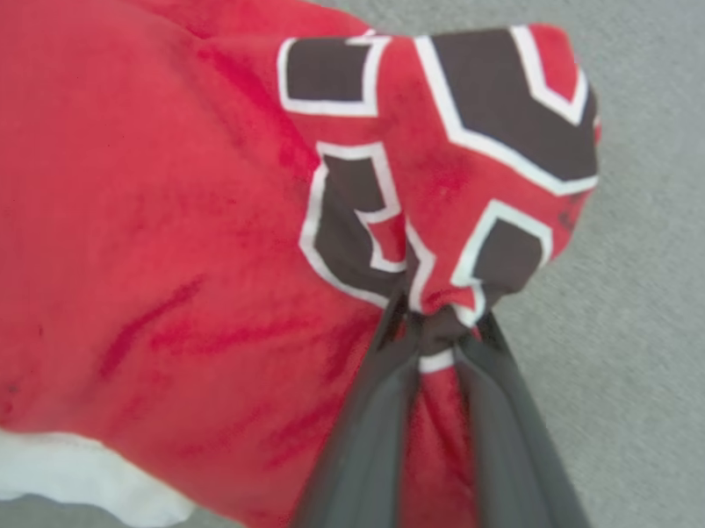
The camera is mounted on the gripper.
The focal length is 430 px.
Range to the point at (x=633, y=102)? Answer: around 0.193 metres
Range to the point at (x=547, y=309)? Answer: around 0.177 metres
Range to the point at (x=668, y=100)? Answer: around 0.199 metres
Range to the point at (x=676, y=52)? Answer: around 0.204 metres
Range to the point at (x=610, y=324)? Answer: around 0.184 metres
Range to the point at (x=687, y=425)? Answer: around 0.193 metres
